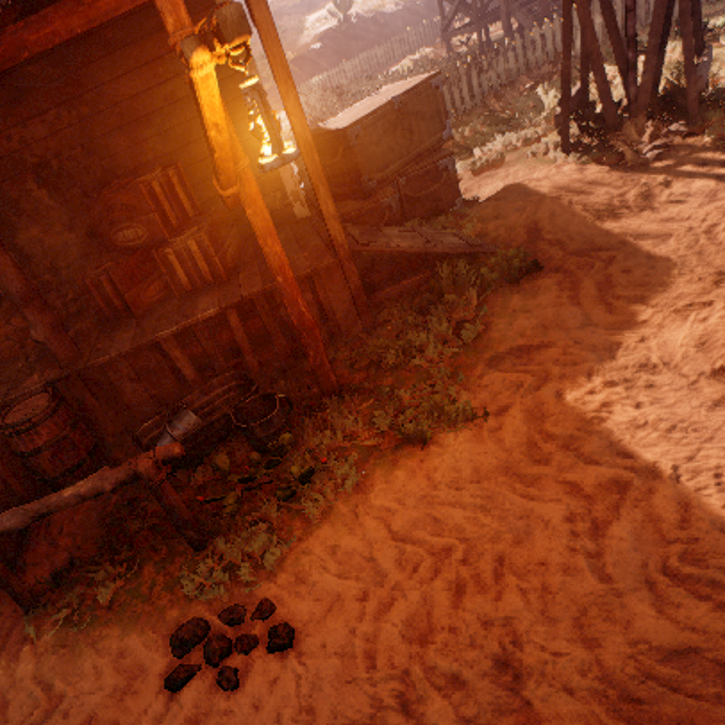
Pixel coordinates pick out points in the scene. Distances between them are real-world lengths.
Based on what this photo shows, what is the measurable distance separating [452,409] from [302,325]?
149cm

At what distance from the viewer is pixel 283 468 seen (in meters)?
4.86

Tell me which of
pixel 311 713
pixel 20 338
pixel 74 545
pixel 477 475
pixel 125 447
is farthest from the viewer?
pixel 20 338

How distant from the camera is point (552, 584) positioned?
125 inches

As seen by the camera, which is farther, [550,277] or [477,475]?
[550,277]

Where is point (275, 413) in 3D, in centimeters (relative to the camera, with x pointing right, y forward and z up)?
(-78, 501, -47)

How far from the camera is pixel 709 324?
189 inches

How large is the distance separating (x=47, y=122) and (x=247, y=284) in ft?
9.82

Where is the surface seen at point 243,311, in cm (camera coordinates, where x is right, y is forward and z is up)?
(-131, 628, 52)

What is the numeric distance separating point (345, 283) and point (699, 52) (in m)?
6.76

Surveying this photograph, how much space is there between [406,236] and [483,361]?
226 cm

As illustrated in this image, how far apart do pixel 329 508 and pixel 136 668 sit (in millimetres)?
1767

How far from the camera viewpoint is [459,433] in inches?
181

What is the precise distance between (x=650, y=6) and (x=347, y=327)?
13286 mm

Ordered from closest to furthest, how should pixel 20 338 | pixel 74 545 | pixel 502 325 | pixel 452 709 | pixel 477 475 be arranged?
pixel 452 709 < pixel 477 475 < pixel 74 545 < pixel 502 325 < pixel 20 338

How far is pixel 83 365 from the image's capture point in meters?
5.75

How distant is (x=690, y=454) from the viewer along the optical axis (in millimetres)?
3742

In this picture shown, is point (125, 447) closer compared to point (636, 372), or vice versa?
point (636, 372)

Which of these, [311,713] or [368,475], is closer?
[311,713]

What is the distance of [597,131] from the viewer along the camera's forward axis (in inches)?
371

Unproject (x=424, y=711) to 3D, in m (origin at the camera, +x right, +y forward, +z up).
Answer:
(0.32, 2.75, -1.80)

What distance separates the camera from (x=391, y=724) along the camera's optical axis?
8.97 ft

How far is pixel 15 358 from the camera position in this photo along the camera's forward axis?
6.83 metres
